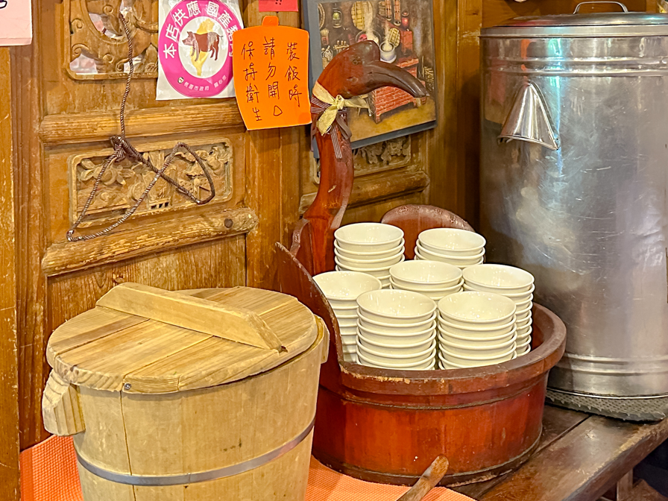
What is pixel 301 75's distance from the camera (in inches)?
63.8

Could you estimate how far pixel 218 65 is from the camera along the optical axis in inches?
59.3

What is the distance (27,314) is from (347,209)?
696 millimetres

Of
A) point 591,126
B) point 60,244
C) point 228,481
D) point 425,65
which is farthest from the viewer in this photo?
point 425,65

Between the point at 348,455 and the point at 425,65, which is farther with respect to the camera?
the point at 425,65

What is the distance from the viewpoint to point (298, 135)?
5.50 ft

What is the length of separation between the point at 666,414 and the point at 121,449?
3.35 feet

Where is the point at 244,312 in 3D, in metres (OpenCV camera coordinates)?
(-0.11, 0.08, 1.16)

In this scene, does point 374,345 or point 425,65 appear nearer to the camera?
point 374,345

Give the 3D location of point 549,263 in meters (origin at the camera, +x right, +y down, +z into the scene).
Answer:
(0.40, 0.02, 1.69)

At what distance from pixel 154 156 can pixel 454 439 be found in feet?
2.11

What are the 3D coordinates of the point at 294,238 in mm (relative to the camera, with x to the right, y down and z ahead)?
(-71, -21, 1653)

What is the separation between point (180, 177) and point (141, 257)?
5.7 inches

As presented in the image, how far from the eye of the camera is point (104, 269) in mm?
1423

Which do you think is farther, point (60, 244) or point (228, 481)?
point (60, 244)

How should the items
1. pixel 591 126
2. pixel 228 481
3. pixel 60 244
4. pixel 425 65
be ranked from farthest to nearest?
pixel 425 65, pixel 591 126, pixel 60 244, pixel 228 481

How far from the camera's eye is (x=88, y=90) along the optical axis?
1.36 metres

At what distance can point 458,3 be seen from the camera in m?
1.94

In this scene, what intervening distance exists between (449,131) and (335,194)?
47cm

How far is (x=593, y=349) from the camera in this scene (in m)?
1.69

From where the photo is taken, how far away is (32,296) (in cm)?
133

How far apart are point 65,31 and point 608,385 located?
3.72ft

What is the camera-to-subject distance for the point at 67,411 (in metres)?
1.09
